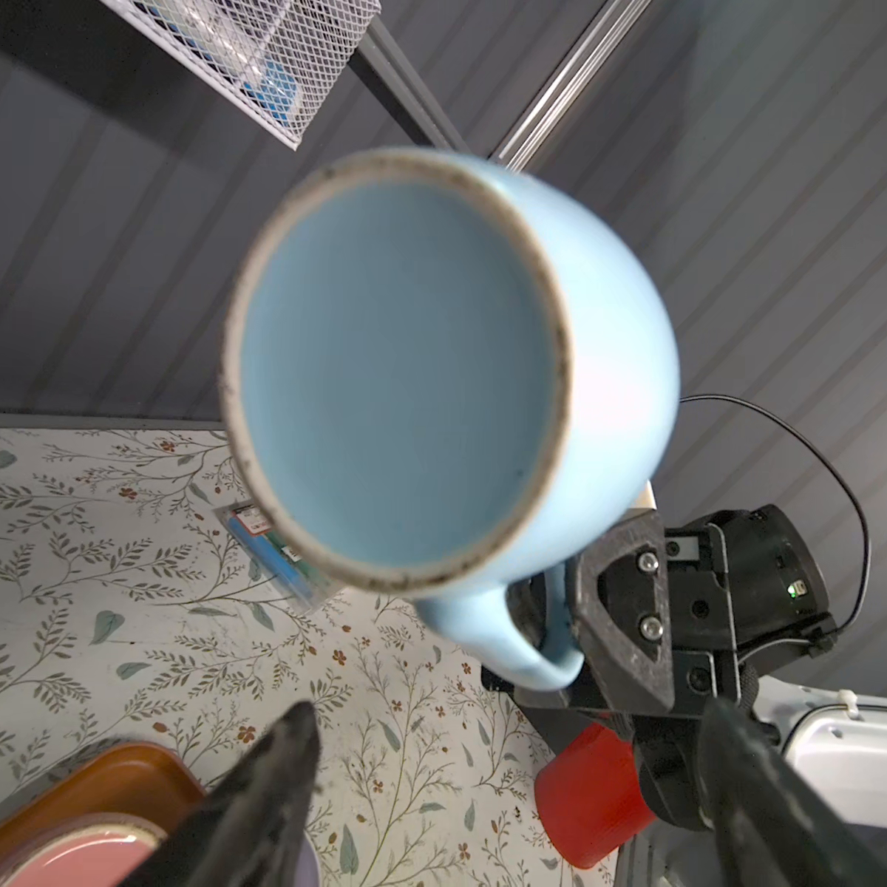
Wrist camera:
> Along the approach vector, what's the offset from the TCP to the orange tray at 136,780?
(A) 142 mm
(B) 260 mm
A
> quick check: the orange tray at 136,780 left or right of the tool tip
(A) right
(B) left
B
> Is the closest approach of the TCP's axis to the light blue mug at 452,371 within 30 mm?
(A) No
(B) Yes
A
